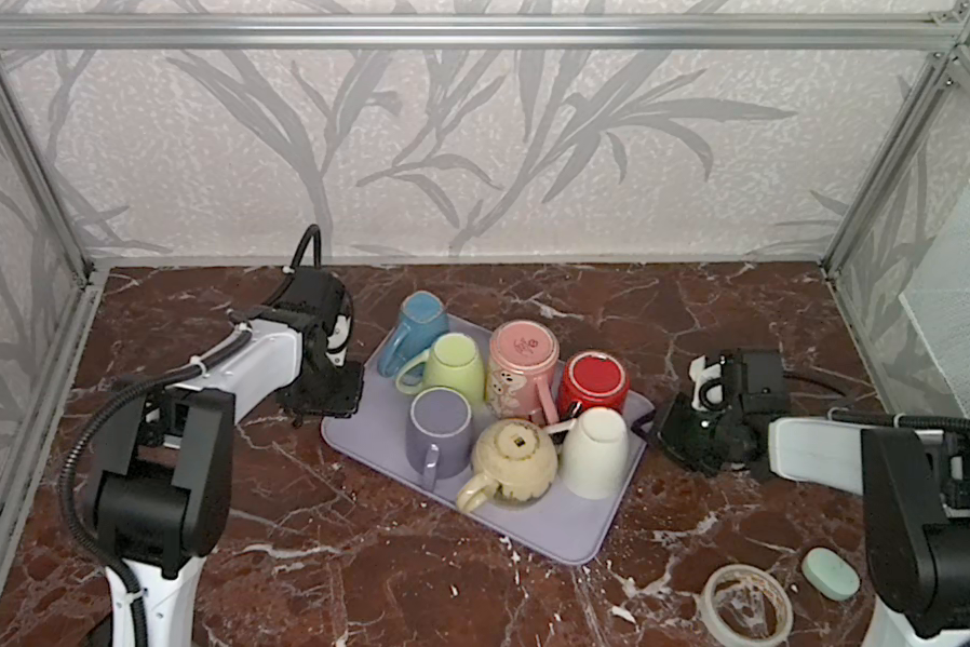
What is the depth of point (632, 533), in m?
0.95
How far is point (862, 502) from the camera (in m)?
0.57
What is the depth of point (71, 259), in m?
1.23
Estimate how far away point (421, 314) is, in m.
1.04
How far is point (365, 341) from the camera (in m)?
1.14
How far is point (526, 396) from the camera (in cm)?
99.4
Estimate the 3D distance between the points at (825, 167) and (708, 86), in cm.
24.6
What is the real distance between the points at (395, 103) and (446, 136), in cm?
9.0
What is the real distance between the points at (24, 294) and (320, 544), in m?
0.58
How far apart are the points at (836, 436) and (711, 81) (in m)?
0.58
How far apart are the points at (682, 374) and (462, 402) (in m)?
0.34
